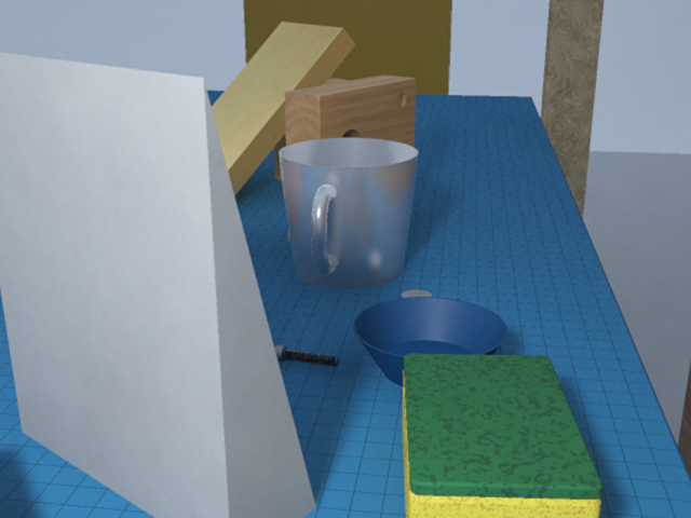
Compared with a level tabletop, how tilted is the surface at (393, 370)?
57 degrees.
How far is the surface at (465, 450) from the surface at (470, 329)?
7 in.
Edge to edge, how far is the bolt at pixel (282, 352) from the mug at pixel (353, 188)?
3 in.
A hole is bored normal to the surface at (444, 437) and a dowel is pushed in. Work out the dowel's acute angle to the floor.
90 degrees.
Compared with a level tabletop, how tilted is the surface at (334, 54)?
90 degrees.
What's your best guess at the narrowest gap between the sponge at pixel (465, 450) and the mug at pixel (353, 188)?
6 in.
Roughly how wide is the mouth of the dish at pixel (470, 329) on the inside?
3 in.
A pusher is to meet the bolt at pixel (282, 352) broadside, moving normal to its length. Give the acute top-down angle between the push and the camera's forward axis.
18 degrees.
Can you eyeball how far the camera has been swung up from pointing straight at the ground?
70 degrees.
